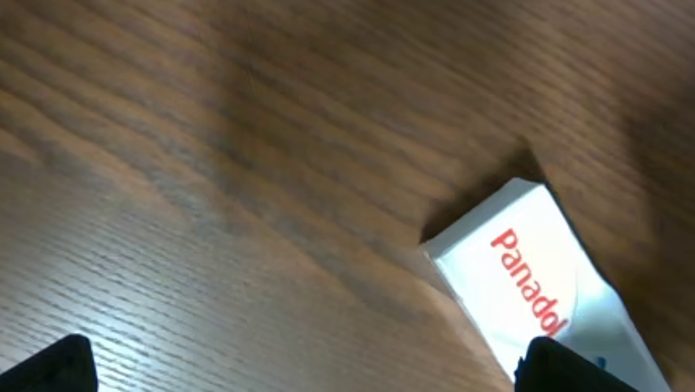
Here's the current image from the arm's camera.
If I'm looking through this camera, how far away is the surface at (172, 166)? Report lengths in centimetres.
roughly 20.0cm
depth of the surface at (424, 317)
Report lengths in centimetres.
roughly 22.4cm
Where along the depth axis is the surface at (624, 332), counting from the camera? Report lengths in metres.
roughly 0.220m
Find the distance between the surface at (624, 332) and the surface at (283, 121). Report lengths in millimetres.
roughly 159mm
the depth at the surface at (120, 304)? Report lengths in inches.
roughly 7.8in
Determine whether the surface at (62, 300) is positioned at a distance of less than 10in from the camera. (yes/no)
yes
